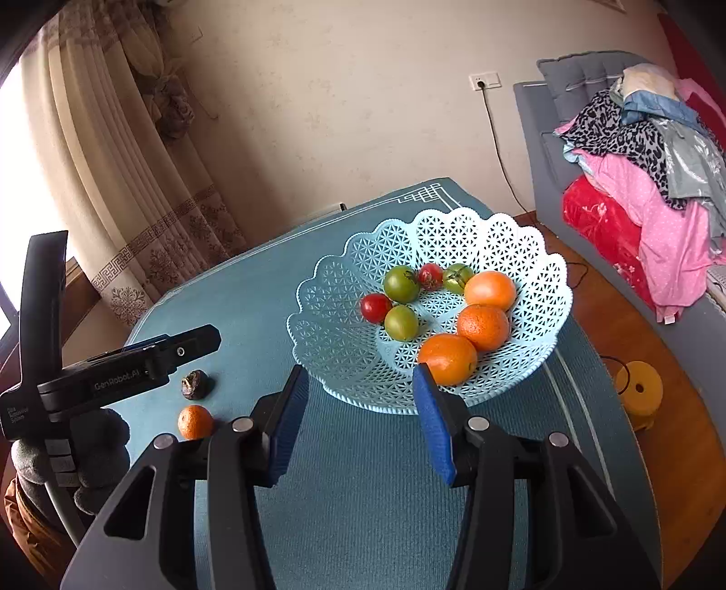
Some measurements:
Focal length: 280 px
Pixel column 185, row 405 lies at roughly 27.3cm from the camera.
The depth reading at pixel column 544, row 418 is 14.0cm.
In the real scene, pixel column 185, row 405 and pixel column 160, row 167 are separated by 107.1cm, point to point.
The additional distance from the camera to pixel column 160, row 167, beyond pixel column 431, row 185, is 35.4cm.
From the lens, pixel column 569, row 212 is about 103.1cm away.
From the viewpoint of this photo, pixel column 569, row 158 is 93.1cm away.
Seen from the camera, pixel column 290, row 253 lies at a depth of 48.1cm.
